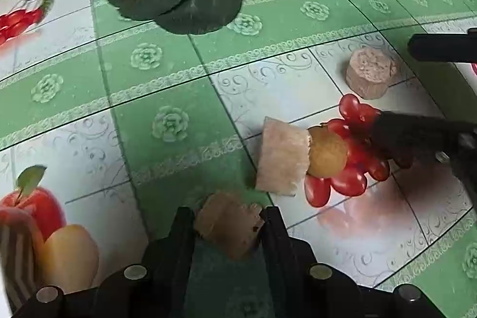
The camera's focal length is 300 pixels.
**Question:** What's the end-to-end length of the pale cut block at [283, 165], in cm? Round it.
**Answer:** Roughly 3 cm.

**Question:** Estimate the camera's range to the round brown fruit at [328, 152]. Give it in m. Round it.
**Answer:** The depth is 0.13 m.

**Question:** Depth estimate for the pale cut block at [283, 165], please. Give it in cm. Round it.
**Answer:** The camera is 12 cm from the pale cut block at [283, 165].

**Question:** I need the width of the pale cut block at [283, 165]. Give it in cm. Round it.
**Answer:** 2 cm or so.

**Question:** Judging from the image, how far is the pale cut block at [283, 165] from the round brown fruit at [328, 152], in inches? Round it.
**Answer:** Approximately 1 in.

